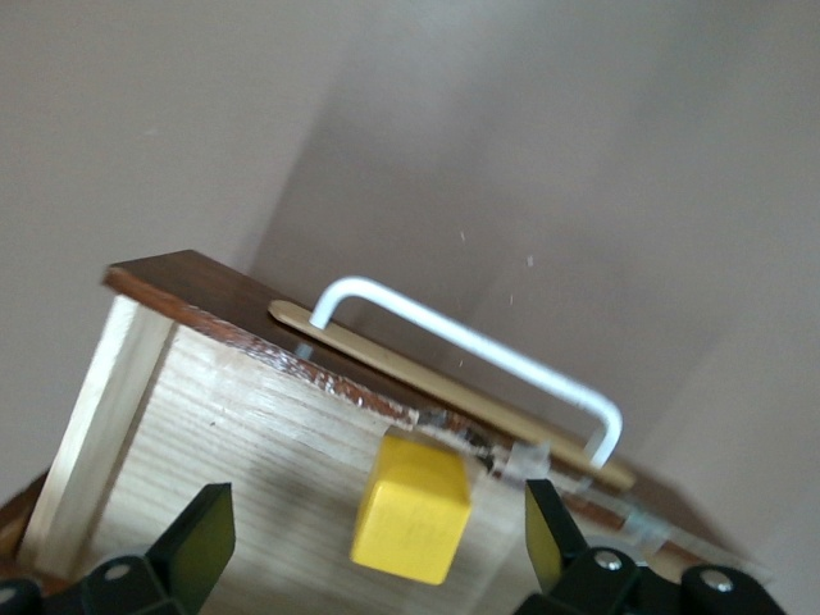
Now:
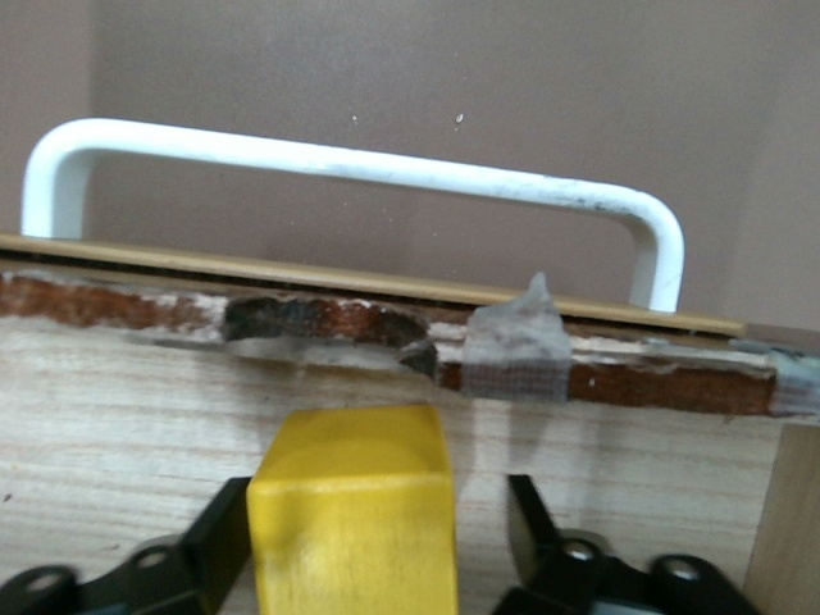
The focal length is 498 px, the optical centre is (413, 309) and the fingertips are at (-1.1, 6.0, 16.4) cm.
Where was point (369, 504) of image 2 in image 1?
[430, 507]
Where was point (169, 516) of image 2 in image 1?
[294, 465]
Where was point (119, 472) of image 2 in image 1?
[278, 432]
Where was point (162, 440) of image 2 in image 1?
[308, 424]
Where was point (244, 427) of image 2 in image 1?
[356, 433]
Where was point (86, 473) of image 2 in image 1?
[260, 426]
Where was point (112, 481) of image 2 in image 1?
[271, 435]
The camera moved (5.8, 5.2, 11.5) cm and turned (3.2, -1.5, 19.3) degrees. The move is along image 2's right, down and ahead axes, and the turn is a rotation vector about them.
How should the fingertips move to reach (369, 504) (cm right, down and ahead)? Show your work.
In image 1: (430, 507)
Lens distortion: small
With the camera's turn undone = (430, 507) rotated by (-3.2, 1.5, -19.3) degrees = (514, 521)
Shift in x = 514 - 369 = 145 px
Pixels from centre = 514 - 413 = 101 px
Depth = (focal length · move right - pixels from centre · move ahead) / shift = (498 · 5.8 - 101 · 11.5) / 145 = (2888.4 - 1161.5) / 145 = 1726.9 / 145 = 11.9 cm
Right of the camera = (x - centre x) · depth / focal length = (369 - 413) · 11.9 / 498 = -1.1 cm
Down from the camera = (y - centre y) · depth / focal length = (504 - 309) · 11.9 / 498 = 4.7 cm
From the fingertips = (right, down, depth) - fingertips = (-1.1, 4.7, 11.9) - (-1.1, 6.0, 16.4) = (0.0, -1.3, -4.5) cm
Is that point where the fingertips would close? maybe
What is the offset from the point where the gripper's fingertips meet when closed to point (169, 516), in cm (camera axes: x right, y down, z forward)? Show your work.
In image 1: (294, 465)
Lens distortion: small
With the camera's turn undone = (294, 465) rotated by (-3.2, 1.5, -19.3) degrees = (369, 524)
Shift in x = 369 - 169 = 200 px
Pixels from centre = 369 - 413 = -44 px
Depth = (focal length · move right - pixels from centre · move ahead) / shift = (498 · 5.8 - (-44) · 11.5) / 200 = (2888.4 - (-506)) / 200 = 3394.4 / 200 = 17.0 cm
Right of the camera ≈ -8.4 cm
Down from the camera ≈ 7.2 cm
From the fingertips = (right, down, depth) - fingertips = (-8.4, 7.2, 17.0) - (-1.1, 6.0, 16.4) = (-7.3, 1.2, 0.6) cm
Is that point where the fingertips would close? no
